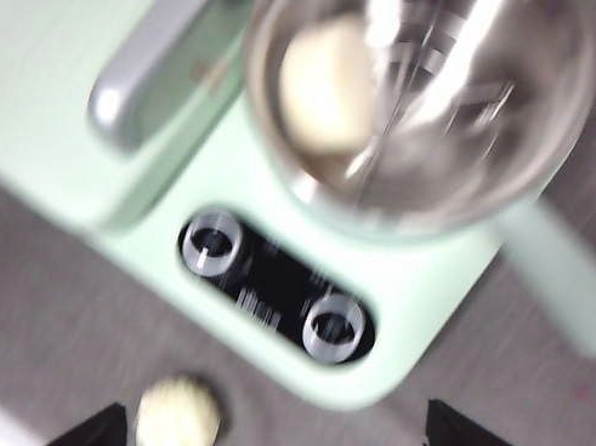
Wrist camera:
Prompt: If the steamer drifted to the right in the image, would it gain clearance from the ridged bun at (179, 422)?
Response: Yes.

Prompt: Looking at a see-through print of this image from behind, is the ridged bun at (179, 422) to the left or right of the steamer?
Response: Right.

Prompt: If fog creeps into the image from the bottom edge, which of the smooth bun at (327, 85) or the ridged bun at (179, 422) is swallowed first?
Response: The ridged bun.

